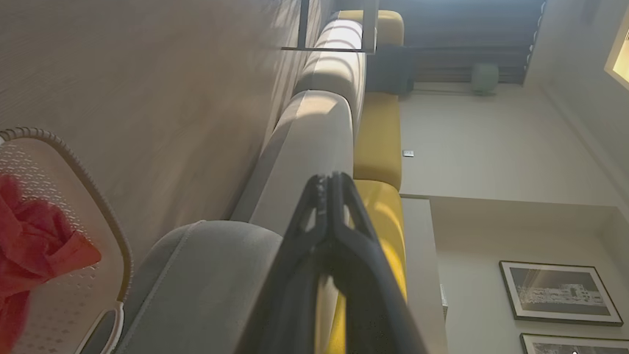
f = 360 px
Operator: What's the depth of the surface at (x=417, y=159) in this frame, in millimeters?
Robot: 3025 millimeters.
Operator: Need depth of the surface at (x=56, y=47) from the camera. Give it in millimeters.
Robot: 558 millimeters.
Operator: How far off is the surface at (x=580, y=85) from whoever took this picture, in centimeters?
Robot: 305.7 centimeters.
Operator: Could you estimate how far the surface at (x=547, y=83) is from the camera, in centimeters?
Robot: 350.6 centimeters.
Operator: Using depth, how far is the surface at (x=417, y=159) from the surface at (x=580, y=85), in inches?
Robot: 67.7 inches.
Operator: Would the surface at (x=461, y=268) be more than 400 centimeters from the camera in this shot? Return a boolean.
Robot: False
